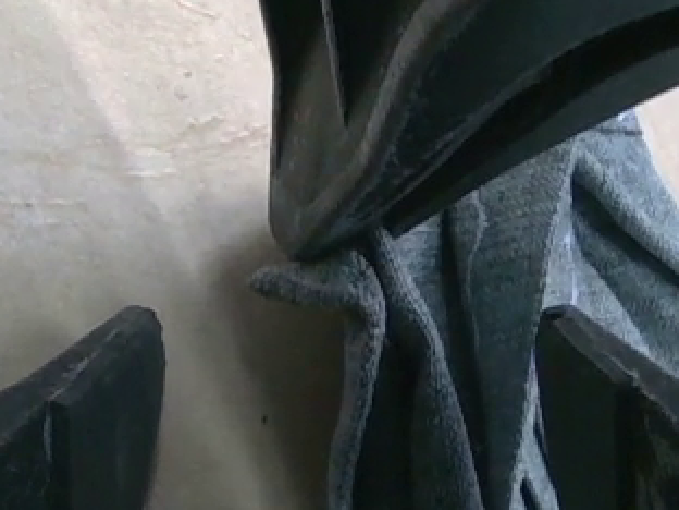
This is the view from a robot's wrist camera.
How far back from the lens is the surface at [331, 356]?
7.3 in

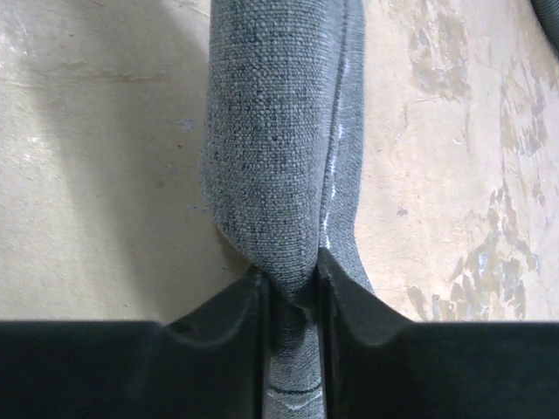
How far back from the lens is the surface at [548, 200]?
15.2 in

